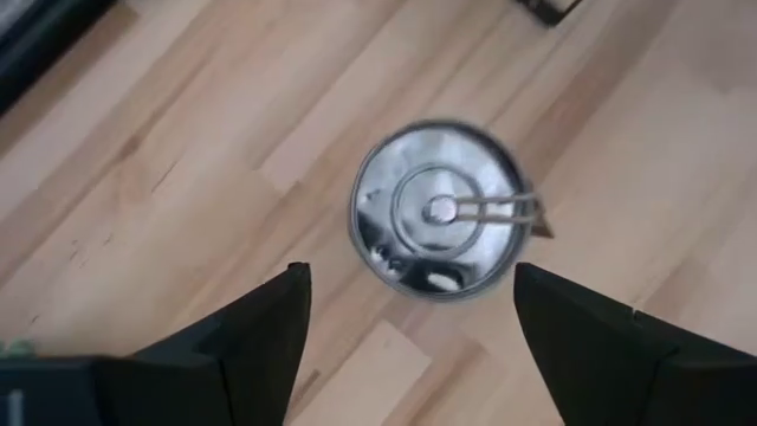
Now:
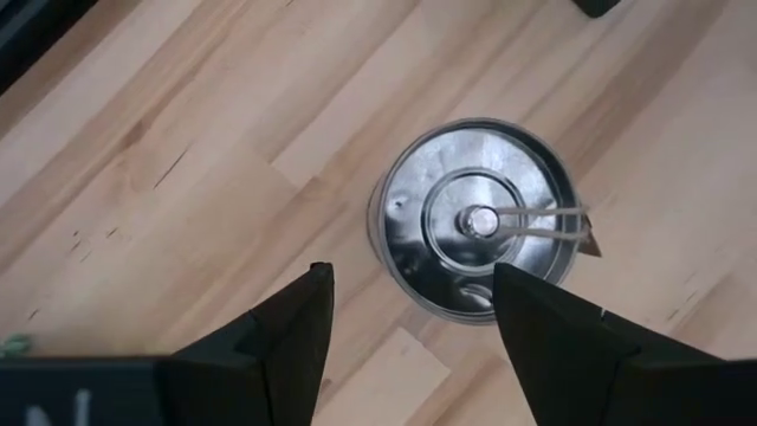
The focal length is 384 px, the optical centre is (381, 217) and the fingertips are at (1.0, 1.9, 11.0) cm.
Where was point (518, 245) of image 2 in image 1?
[479, 230]
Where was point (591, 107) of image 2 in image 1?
[551, 108]
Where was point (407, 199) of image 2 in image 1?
[376, 194]
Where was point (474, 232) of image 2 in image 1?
[438, 219]
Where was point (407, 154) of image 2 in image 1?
[373, 153]
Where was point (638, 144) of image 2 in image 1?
[594, 142]
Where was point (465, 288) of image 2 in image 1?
[435, 273]
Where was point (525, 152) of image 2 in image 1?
[481, 146]
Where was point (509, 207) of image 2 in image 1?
[468, 196]
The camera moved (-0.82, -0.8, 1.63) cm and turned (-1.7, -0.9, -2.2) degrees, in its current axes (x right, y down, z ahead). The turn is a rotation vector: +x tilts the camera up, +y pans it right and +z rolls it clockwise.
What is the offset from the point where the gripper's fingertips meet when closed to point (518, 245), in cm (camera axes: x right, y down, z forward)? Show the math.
Match in image 1: (479, 230)
Lens distortion: small
Corrected for the turn = (479, 230) rotated by (1.7, 0.9, 2.2) degrees = (485, 223)
Parallax in x = 485 - 518 = -33 px
Pixels from centre = 485 - 381 = 104 px
Depth = (focal length · move right - pixels from centre · move ahead) / parallax = (384 · (-0.82) - 104 · 1.63) / (-33) = (-314.88 - 169.52) / (-33) = -484.4 / (-33) = 14.7 cm
Right of the camera = (x - centre x) · depth / focal length = (518 - 381) · 14.7 / 384 = 5.2 cm
Down from the camera = (y - centre y) · depth / focal length = (245 - 217) · 14.7 / 384 = 1.1 cm
Offset = (right, down, depth) - fingertips = (5.2, 1.1, 14.7) - (1.0, 1.9, 11.0) = (4.2, -0.8, 3.7) cm
Between the fingers? no
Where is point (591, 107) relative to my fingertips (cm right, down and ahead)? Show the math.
Match in image 1: (551, 108)
Lens distortion: small
Corrected for the turn = (551, 108) rotated by (1.7, 0.9, 2.2) degrees = (564, 102)
Parallax in x = 564 - 591 = -27 px
Pixels from centre = 564 - 381 = 183 px
Depth = (focal length · move right - pixels from centre · move ahead) / parallax = (384 · (-0.82) - 183 · 1.63) / (-27) = (-314.88 - 298.29) / (-27) = -613.17 / (-27) = 22.7 cm
Right of the camera ≈ 12.6 cm
Down from the camera ≈ -6.6 cm
Offset = (right, down, depth) - fingertips = (12.6, -6.6, 22.7) - (1.0, 1.9, 11.0) = (11.6, -8.5, 11.7) cm
Between the fingers? no
